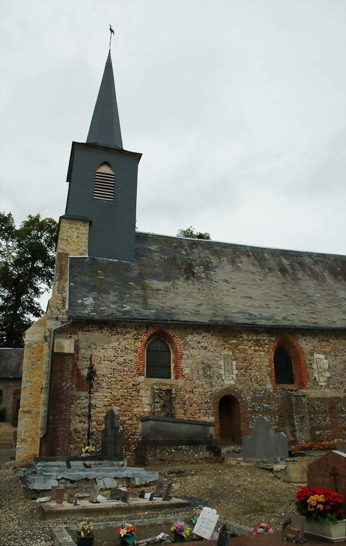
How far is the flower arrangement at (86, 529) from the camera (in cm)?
539.1
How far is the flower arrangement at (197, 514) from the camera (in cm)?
635.4
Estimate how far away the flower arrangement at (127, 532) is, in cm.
535.0
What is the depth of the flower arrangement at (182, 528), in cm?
565.2
